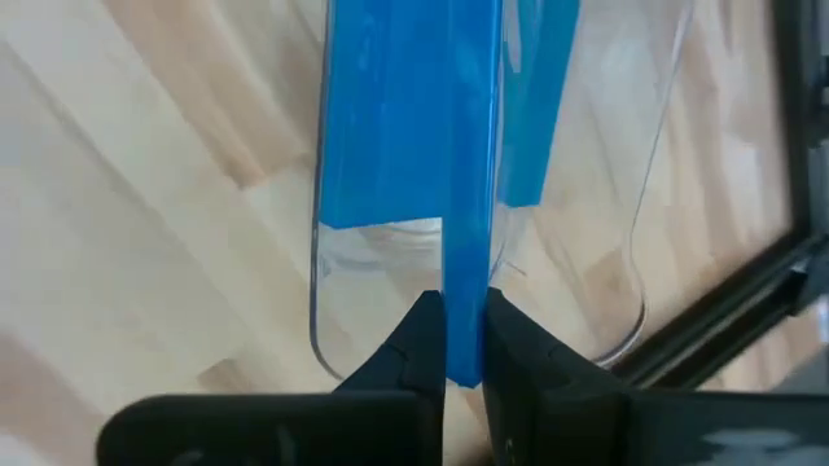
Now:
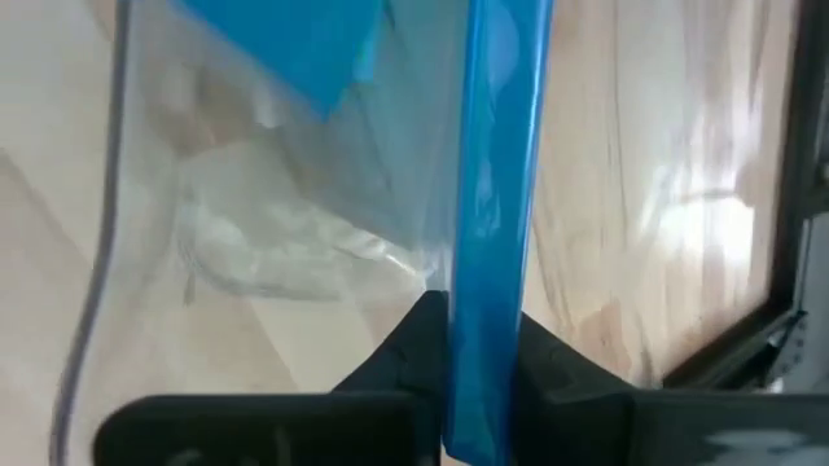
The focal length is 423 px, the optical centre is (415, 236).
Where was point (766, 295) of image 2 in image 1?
[787, 225]
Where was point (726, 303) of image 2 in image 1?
[739, 238]
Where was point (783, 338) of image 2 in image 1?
[809, 264]
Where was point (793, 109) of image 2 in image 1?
[780, 42]
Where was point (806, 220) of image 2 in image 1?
[811, 147]
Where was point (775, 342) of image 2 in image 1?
[801, 269]
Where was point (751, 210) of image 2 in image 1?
[752, 145]
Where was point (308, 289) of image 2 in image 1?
[341, 268]
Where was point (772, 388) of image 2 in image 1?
[812, 312]
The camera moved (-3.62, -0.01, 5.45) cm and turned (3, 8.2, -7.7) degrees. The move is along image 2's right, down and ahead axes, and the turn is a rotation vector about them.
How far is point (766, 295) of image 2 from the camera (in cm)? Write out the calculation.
In image 1: (787, 225)
Lens distortion: small
With the camera's turn undone = (787, 225) rotated by (-3, -8.2, 7.7) degrees = (689, 288)
Parallax in x = 689 - 766 = -77 px
Pixels from centre = 689 - 415 = 274 px
Depth = (focal length * move right - pixels from centre * move ahead) / parallax = (423 * (-3.62) - 274 * 5.45) / (-77) = (-1531.26 - 1493.3) / (-77) = -3024.56 / (-77) = 39.3 cm
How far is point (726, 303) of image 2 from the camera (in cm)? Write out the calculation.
In image 1: (739, 238)
Lens distortion: small
With the camera's turn undone = (739, 238) rotated by (-3, -8.2, 7.7) degrees = (649, 295)
Parallax in x = 649 - 726 = -77 px
Pixels from centre = 649 - 415 = 234 px
Depth = (focal length * move right - pixels from centre * move ahead) / parallax = (423 * (-3.62) - 234 * 5.45) / (-77) = (-1531.26 - 1275.3) / (-77) = -2806.56 / (-77) = 36.4 cm
